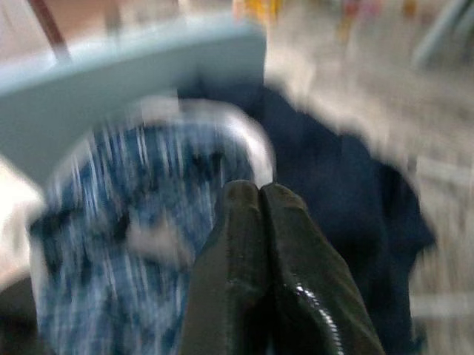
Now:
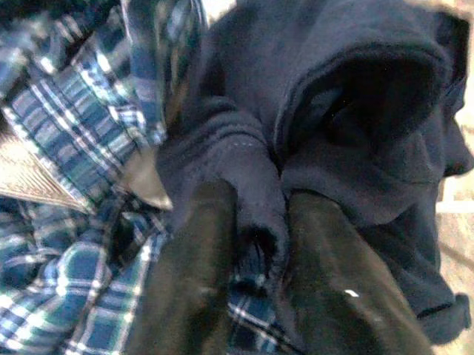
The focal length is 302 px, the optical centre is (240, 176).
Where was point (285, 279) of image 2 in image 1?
on the gripper
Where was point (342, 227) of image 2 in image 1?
on the gripper
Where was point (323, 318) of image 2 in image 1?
on the gripper
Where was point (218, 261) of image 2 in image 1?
on the gripper
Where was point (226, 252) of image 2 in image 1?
on the gripper
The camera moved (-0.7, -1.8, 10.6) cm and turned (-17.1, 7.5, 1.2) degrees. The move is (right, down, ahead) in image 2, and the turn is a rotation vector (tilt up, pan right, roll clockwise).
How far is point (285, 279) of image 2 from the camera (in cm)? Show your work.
Same point in image 1: it moves with the camera, so can't triangulate
Estimated depth ~ 8.1 cm
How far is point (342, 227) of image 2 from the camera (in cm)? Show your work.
Same point in image 1: it moves with the camera, so can't triangulate
Estimated depth ~ 6.7 cm
